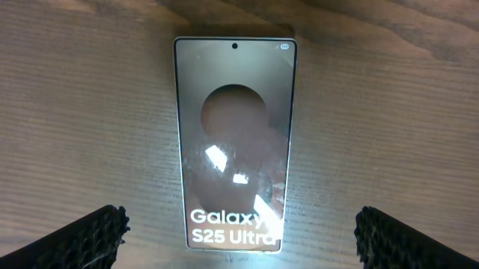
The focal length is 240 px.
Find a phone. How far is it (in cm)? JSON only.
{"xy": [235, 71], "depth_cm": 15.5}
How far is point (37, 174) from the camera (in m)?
0.187
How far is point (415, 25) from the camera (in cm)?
15.4
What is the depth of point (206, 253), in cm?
20.7
